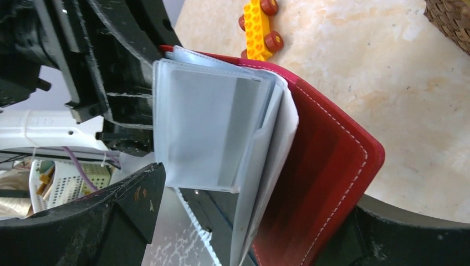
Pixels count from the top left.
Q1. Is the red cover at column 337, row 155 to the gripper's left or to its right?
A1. Right, as far as I can tell.

